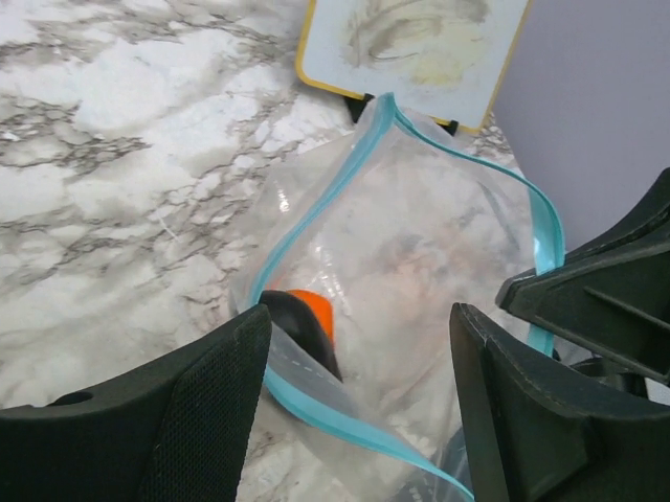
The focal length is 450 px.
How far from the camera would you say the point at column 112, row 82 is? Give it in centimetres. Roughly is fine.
Somewhere near 40 centimetres.
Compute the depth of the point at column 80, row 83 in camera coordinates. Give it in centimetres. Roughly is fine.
I'd estimate 39 centimetres.
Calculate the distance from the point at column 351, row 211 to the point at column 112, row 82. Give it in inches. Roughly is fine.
10 inches
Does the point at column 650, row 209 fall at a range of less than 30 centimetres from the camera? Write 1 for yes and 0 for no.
1
